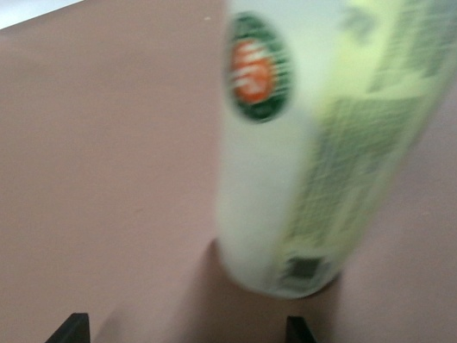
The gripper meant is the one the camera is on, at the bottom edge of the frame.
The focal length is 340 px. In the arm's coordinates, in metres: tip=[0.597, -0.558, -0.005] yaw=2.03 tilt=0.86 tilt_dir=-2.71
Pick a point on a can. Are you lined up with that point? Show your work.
Can: at (302, 172)
Going straight down, the gripper lands at: (188, 336)
Offset right in the picture ≈ 0.038 m
Offset up in the picture ≈ 0.013 m
Picture right, in the arm's axes = (cos(yaw), sin(yaw)) = (cos(2.03), sin(2.03)) = (-0.443, 0.896)
Picture up, in the arm's axes = (-sin(yaw), cos(yaw)) = (-0.896, -0.443)
Move = offset right · picture right + offset up · picture up = 0.038 · (-0.443, 0.896) + 0.013 · (-0.896, -0.443) = (-0.028, 0.028) m
New position = tip + move = (0.597, -0.558) + (-0.028, 0.028) = (0.569, -0.530) m
Distance to move = √((-0.028)² + 0.028²) = 0.040 m
Lined up (within 0.02 m)? 0.040 ≥ 0.02, so no
